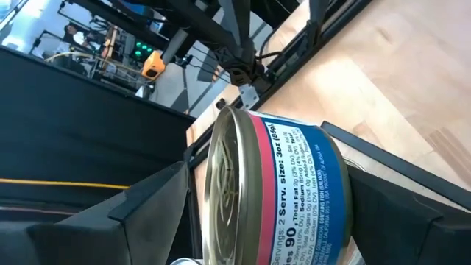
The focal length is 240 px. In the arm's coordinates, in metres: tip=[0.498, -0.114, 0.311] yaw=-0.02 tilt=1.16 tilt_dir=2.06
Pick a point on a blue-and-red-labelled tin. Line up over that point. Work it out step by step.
Blue-and-red-labelled tin: pixel (277, 216)
Spot straight below the gripper: (443, 245)
Error right in the picture ≈ 0.016 m (measured parallel to the ground, though from here the point appears left of the landing spot)
Error up in the picture ≈ -0.024 m (measured parallel to the ground, though from here the point appears above the landing spot)
Picture right, in the arm's axes = (cos(yaw), sin(yaw)) = (cos(-0.02), sin(-0.02)) = (1.000, -0.020)
Picture up, in the arm's axes = (-sin(yaw), cos(yaw)) = (0.020, 1.000)
Move = error right · picture right + error up · picture up = 0.016 · (1.000, -0.020) + (-0.024) · (0.020, 1.000) = (0.016, -0.024) m
New position = tip + move = (0.498, -0.114) + (0.016, -0.024) = (0.514, -0.138) m
Length of the move = √(0.016² + (-0.024)²) = 0.029 m
Lined up before moving (within 0.02 m)? 0.029 ≥ 0.02, so no
